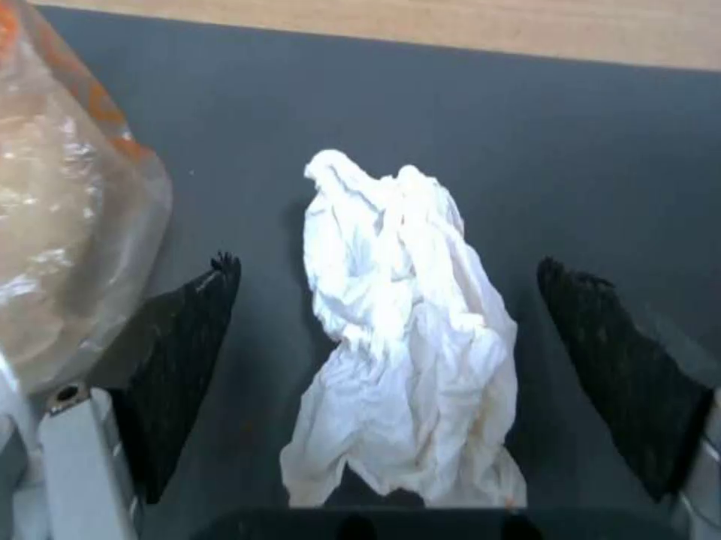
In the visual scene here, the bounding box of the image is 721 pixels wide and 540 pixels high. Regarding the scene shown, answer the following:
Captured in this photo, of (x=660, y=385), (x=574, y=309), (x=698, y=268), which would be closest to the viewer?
(x=660, y=385)

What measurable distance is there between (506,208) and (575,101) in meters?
0.076

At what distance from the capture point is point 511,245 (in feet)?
0.479

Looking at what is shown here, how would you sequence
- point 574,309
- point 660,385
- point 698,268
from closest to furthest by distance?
point 660,385, point 574,309, point 698,268

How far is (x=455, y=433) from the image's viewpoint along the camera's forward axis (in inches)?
3.63

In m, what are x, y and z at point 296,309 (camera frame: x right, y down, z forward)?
(-0.023, 0.011, 0.129)

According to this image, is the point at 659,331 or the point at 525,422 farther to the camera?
the point at 525,422

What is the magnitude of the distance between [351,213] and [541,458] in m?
0.085

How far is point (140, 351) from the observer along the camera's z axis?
0.079 meters

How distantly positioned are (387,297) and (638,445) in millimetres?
66

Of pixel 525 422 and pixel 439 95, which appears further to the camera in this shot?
pixel 439 95

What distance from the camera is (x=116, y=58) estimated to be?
161mm

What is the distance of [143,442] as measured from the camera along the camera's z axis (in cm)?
7.5

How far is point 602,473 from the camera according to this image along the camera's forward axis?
0.390ft

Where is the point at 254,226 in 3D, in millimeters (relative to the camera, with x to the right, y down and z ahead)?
(-41, -12, 140)

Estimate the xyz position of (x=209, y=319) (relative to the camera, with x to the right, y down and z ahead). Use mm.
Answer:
(-43, 11, 103)

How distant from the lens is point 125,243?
0.104m

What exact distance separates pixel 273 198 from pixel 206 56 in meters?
0.070

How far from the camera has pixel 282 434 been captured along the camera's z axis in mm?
113

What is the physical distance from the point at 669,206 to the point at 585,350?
112 mm

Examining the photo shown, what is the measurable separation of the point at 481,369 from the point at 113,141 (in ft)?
0.401

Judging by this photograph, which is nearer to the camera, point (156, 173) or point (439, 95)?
point (156, 173)

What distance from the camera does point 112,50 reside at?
163 millimetres
